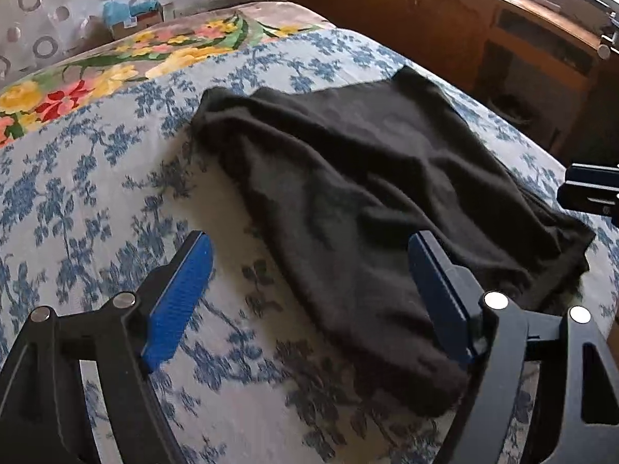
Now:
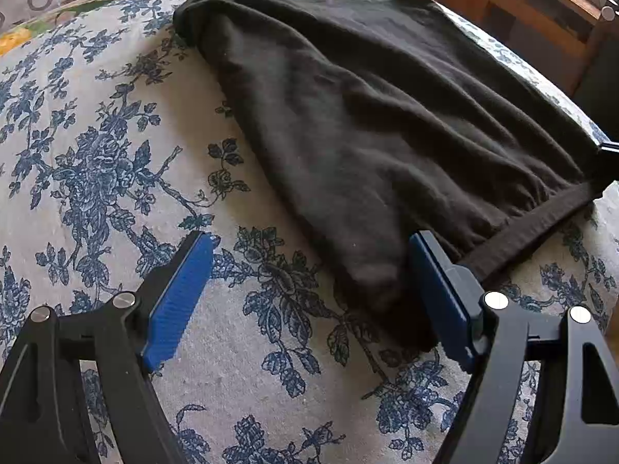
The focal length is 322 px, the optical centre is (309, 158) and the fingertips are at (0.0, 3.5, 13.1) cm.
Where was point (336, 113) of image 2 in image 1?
[350, 234]
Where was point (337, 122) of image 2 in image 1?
[351, 244]
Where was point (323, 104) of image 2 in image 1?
[339, 226]
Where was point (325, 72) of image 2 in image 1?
[338, 194]
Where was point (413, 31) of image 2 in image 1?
[413, 121]
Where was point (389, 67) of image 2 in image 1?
[393, 173]
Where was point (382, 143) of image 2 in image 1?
[391, 261]
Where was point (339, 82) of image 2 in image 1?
[351, 203]
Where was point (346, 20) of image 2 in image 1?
[353, 124]
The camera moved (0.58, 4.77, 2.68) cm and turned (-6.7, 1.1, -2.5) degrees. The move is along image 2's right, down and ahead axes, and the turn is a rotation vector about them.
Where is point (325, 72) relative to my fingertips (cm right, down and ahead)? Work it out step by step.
Same point in image 1: (338, 194)
Lens distortion: small
Corrected for the turn = (338, 194) rotated by (6.7, -1.1, 2.5) degrees = (331, 157)
Parallax in y = 157 - 72 = 85 px
Pixels from centre = 157 - 158 = -1 px
Depth = (focal length * move down - pixels from centre * move ahead) / parallax = (322 * 4.77 - (-1) * 2.68) / 85 = (1535.94 - (-2.68)) / 85 = 1538.62 / 85 = 18.1 cm
Right of the camera ~ 0.9 cm
Down from the camera ~ -5.0 cm
From the fingertips = (right, down, depth) - fingertips = (0.9, -5.0, 18.1) - (0.0, 3.5, 13.1) = (0.9, -8.5, 5.0) cm
Between the fingers? no
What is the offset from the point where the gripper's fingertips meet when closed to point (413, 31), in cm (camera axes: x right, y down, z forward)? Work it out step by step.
Same point in image 1: (413, 121)
Lens distortion: too large to triangulate
Depth by eye ~ 23.6 cm
Right of the camera ~ 8.4 cm
Down from the camera ~ -10.3 cm
From the fingertips = (right, down, depth) - fingertips = (8.4, -10.3, 23.6) - (0.0, 3.5, 13.1) = (8.4, -13.8, 10.5) cm
Between the fingers? no
